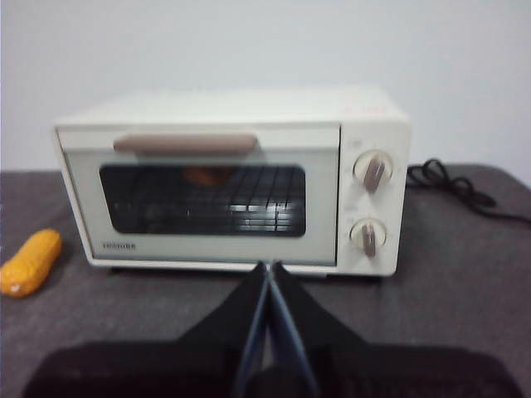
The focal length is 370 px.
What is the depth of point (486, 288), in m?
0.429
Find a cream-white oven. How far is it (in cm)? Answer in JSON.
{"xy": [177, 170], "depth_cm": 39.1}
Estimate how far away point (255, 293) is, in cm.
10.4
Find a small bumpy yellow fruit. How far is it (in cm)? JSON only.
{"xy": [22, 274], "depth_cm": 42.8}
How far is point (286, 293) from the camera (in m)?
0.103
